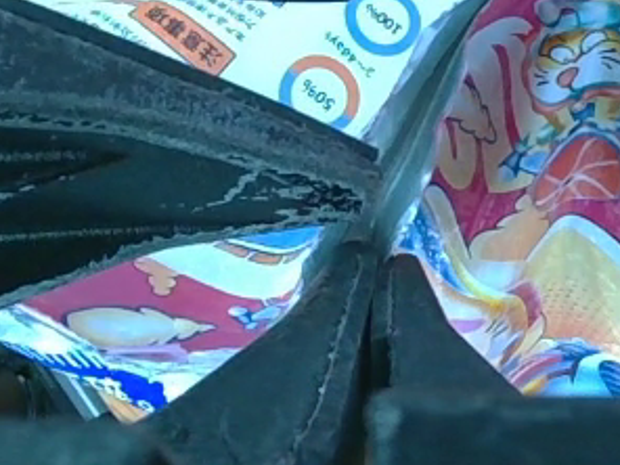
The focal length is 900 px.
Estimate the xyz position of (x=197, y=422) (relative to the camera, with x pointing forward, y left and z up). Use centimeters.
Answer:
(8.1, 0.9, -1.6)

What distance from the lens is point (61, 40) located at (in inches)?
3.42

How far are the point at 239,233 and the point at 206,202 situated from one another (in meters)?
0.011

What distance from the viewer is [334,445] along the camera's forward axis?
77 millimetres

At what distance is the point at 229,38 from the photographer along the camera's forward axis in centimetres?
25.4

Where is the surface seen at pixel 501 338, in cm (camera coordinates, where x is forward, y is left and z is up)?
(16.0, -3.5, -1.9)

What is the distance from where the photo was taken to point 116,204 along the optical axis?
11.1 cm

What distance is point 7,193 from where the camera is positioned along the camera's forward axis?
0.337 feet

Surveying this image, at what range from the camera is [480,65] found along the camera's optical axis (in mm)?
126

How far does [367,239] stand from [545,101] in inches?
1.33

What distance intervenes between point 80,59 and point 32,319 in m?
0.112

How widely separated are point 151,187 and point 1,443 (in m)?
0.073

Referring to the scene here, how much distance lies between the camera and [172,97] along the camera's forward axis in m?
0.094

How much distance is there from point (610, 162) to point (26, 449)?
0.401 feet

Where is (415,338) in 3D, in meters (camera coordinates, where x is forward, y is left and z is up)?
(0.101, -0.012, -0.012)

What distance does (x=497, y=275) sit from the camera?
0.152 metres

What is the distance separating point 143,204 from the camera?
111 millimetres

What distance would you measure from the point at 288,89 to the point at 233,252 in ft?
0.227
